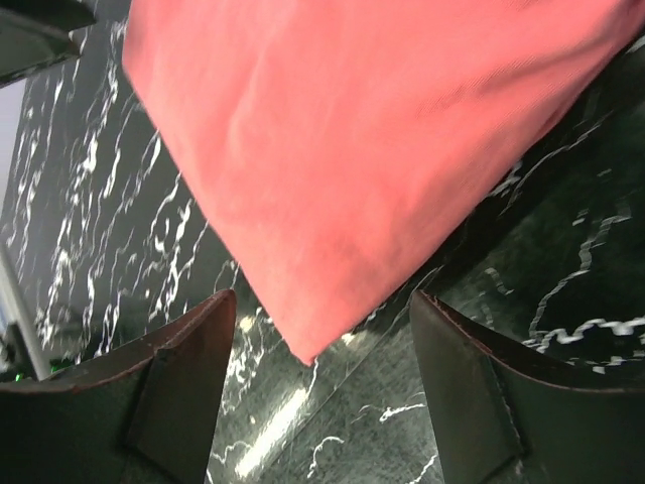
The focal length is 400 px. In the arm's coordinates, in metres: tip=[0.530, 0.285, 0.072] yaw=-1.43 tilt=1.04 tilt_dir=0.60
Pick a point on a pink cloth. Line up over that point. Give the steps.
Pink cloth: at (335, 131)
Where the gripper would land: (352, 293)
Gap right in the image ≈ -0.004 m
Gap up in the image ≈ 0.068 m
Image right, in the arm's axes = (cos(yaw), sin(yaw)) = (cos(-1.43), sin(-1.43)) = (0.140, -0.990)
Image up, in the arm's axes = (-sin(yaw), cos(yaw)) = (0.990, 0.140)
Move = gap right × image right + gap up × image up = -0.004 × (0.140, -0.990) + 0.068 × (0.990, 0.140) = (0.067, 0.013) m
New position = tip + move = (0.530, 0.285) + (0.067, 0.013) = (0.597, 0.298) m
Length of the move = √(0.067² + 0.013²) = 0.068 m
Lined up already (within 0.02 m)? 0.068 ≥ 0.02, so no
